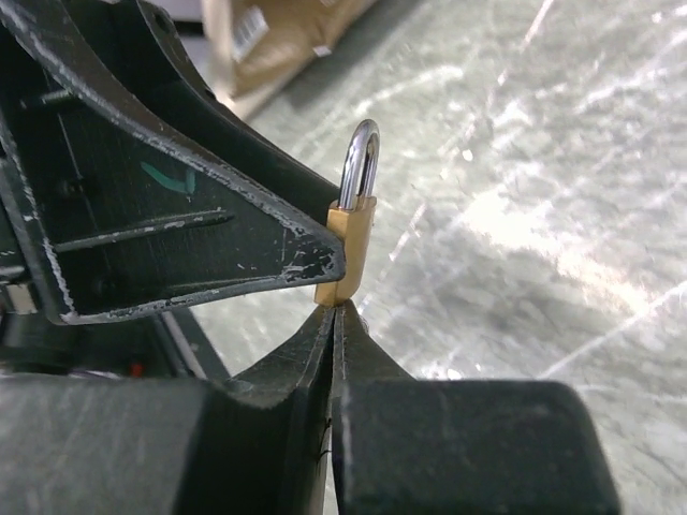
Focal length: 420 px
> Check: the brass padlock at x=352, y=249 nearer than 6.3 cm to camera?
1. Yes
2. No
2. No
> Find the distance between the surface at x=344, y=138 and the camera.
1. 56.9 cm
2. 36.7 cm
2. 36.7 cm
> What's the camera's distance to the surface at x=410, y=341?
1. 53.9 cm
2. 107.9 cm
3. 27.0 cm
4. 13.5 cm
3. 27.0 cm
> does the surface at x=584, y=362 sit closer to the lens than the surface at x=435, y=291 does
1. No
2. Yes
2. Yes
